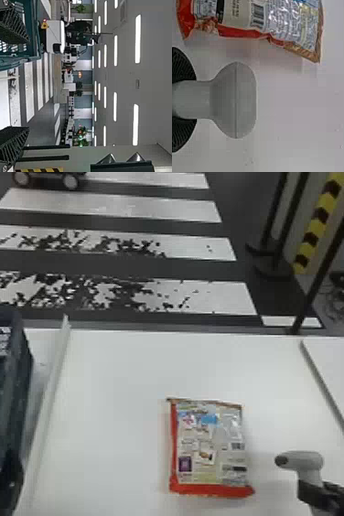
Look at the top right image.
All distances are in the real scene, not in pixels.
What's the distance between point (x=286, y=36) and point (x=208, y=140)?
=> Roughly 16.2 cm.
What's the distance between the bag at (x=262, y=10) and point (x=224, y=31)?
=> Roughly 5.2 cm.
What's the distance between point (x=175, y=20) and point (x=172, y=16)?
=> Roughly 0.6 cm.
What's the distance between point (x=218, y=14) and point (x=212, y=138)?
=> Roughly 14.4 cm.
What's the depth to point (x=208, y=140)?
=> It's 26.9 cm away.
